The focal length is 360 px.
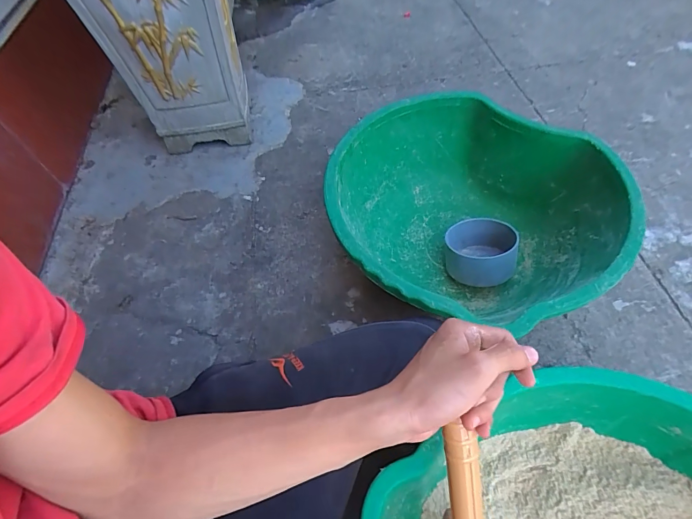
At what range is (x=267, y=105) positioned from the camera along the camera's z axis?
105.7 cm

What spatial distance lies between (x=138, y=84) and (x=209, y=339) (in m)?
0.567

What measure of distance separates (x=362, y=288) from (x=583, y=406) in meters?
0.377

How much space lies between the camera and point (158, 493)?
0.279 metres

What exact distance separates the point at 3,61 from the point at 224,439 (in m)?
1.348

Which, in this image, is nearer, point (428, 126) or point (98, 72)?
point (428, 126)

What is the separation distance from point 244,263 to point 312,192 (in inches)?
9.07

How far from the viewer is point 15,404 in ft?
0.689

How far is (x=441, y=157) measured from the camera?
0.757 metres

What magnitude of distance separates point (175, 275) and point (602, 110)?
1111mm

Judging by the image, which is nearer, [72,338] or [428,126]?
[72,338]

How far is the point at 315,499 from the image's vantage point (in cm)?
32.8

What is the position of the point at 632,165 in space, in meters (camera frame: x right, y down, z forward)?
(0.658, -0.217, 0.823)

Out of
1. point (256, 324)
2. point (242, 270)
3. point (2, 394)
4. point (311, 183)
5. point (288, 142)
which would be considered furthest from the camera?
point (288, 142)

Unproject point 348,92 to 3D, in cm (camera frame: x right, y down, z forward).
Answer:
(0.6, -48.7, 104.8)

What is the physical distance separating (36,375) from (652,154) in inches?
44.97

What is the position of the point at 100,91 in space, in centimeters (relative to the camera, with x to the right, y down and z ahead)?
(-69.0, -47.2, 100.8)

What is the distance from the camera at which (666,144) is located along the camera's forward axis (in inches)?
33.37

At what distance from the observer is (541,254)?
2.180 feet

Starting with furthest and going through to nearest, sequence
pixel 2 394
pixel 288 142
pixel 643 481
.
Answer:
pixel 288 142 → pixel 643 481 → pixel 2 394

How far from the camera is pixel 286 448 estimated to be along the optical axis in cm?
28.2

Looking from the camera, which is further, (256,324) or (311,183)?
(311,183)

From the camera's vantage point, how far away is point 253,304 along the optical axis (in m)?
0.675
